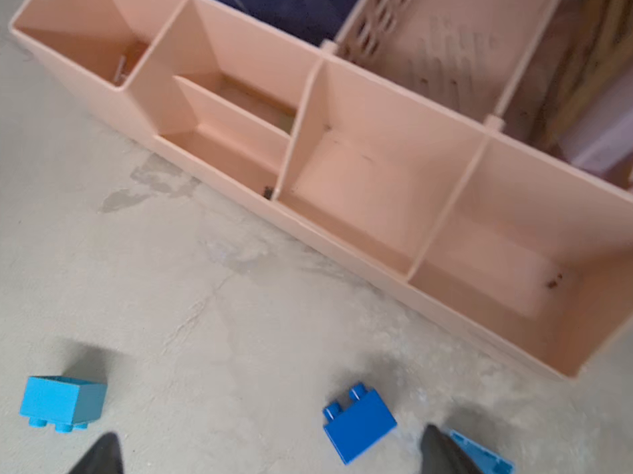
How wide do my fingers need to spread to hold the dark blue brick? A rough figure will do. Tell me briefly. About 3 cm.
